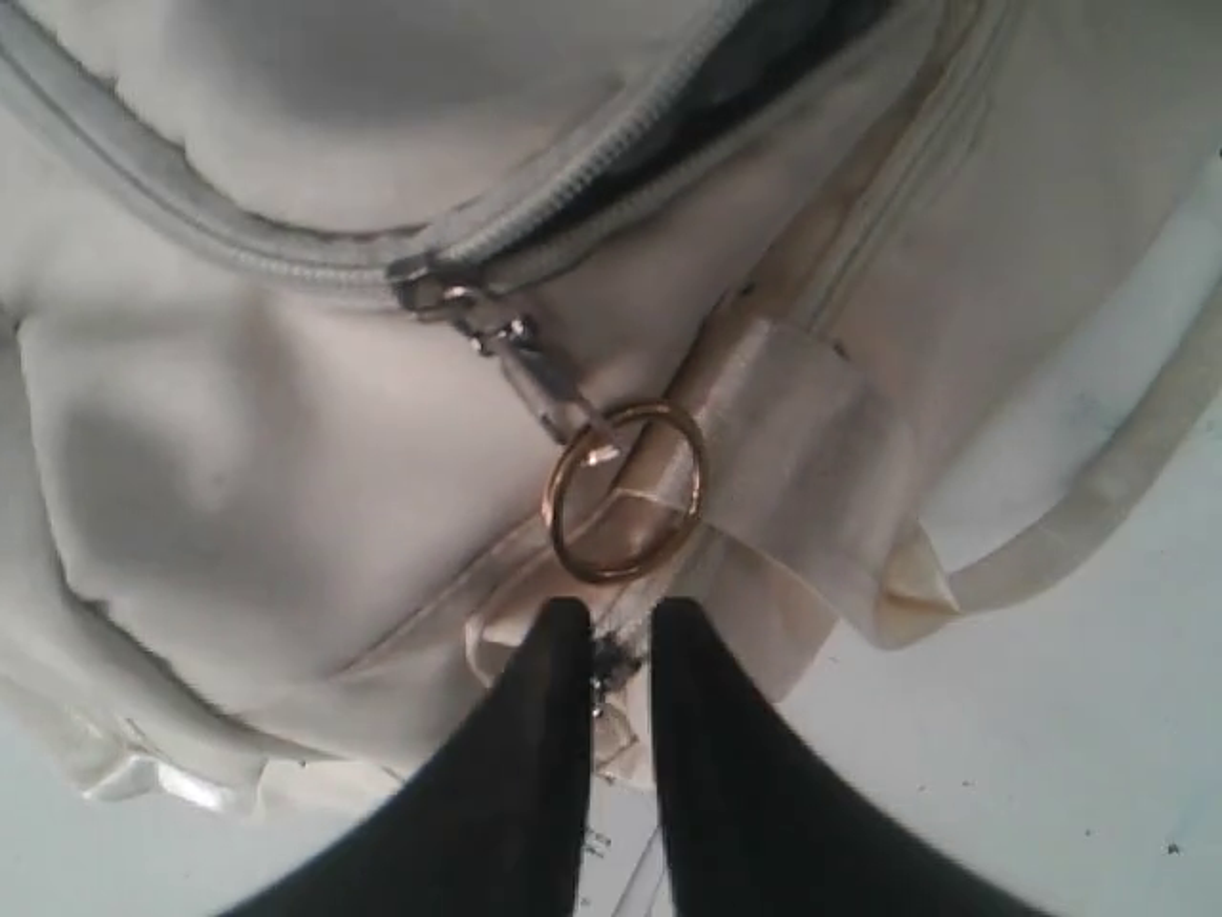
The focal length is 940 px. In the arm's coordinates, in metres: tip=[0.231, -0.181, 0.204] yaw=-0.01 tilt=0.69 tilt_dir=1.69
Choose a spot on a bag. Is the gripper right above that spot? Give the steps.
Bag: pixel (892, 163)
Where the gripper would land: (637, 678)
Error right in the picture ≈ 0.050 m
Error up in the picture ≈ 0.097 m
Picture right, in the arm's axes = (cos(yaw), sin(yaw)) = (cos(-0.01), sin(-0.01)) = (1.000, -0.010)
Picture up, in the arm's axes = (-sin(yaw), cos(yaw)) = (0.010, 1.000)
Move = error right × picture right + error up × picture up = 0.050 × (1.000, -0.010) + 0.097 × (0.010, 1.000) = (0.051, 0.097) m
Goal = tip + move = (0.231, -0.181) + (0.051, 0.097) = (0.282, -0.084) m
Length of the move = √(0.051² + 0.097²) = 0.110 m
Lined up (within 0.02 m)? 0.110 ≥ 0.02, so no
